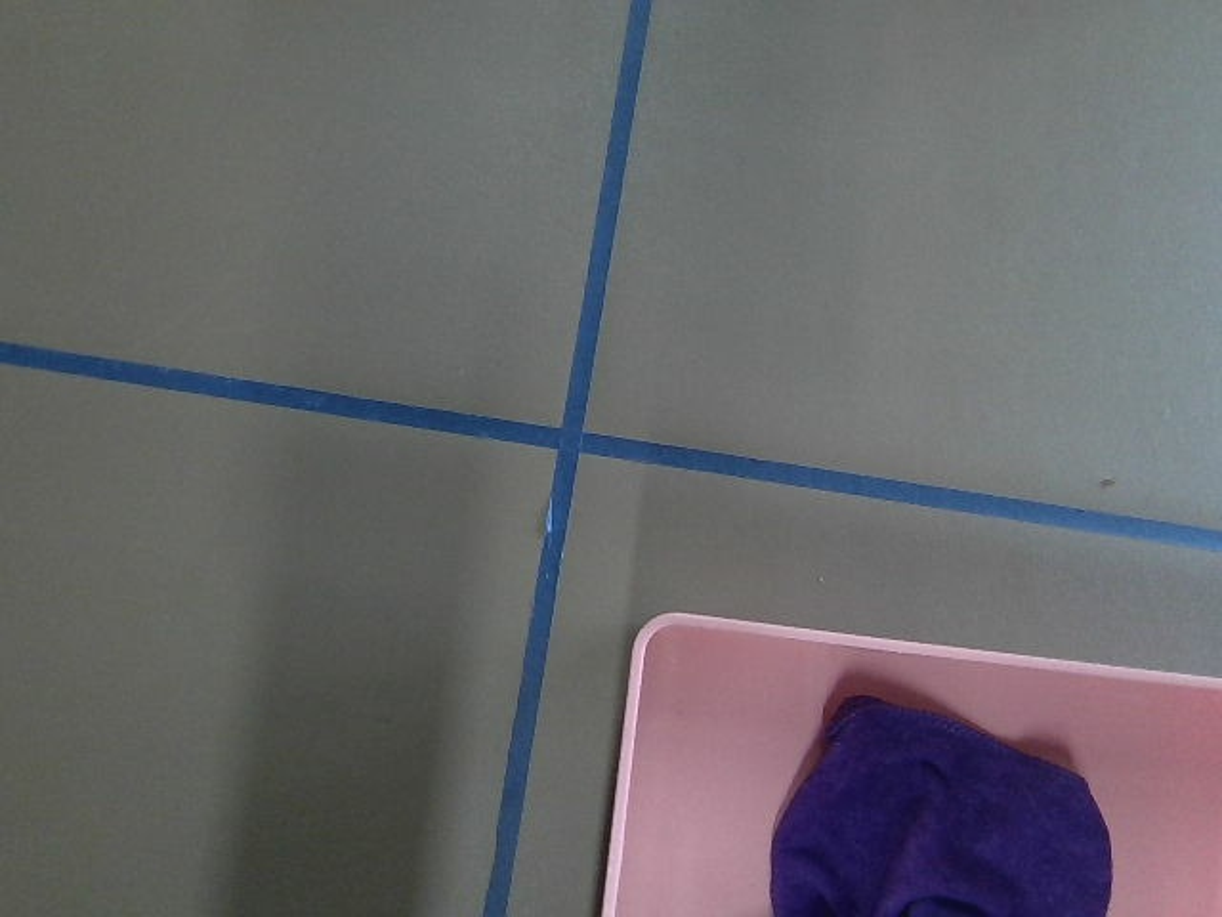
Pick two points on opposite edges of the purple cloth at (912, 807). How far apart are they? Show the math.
Real span ≈ 13.6 cm
Edge pixels: (789, 807), (1096, 807)
Apparent span = 1096 - 789 = 307 px
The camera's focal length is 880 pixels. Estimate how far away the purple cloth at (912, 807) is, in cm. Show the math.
Distance from the camera = focal length × real span / apparent span = 880 × 13.6 / 307 = 39.0 cm
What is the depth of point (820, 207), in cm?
43.5
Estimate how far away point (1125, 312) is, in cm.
43.8
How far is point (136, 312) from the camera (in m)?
0.413
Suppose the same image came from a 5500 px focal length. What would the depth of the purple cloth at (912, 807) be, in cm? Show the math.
Distance from the camera = focal length × real span / apparent span = 5500 × 13.6 / 307 = 243.6 cm
